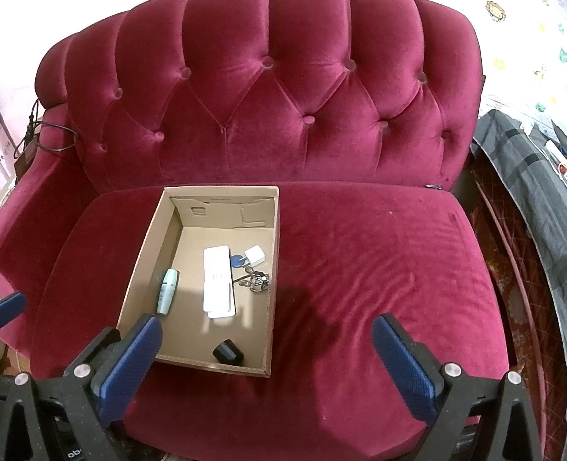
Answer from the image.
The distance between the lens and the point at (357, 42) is 16.7 in.
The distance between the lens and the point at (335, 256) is 19.0 in.
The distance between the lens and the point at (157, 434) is 11.0 in.
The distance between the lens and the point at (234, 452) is 10.8 in.
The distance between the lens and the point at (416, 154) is 22.0 in.
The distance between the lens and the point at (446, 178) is 23.6 in.
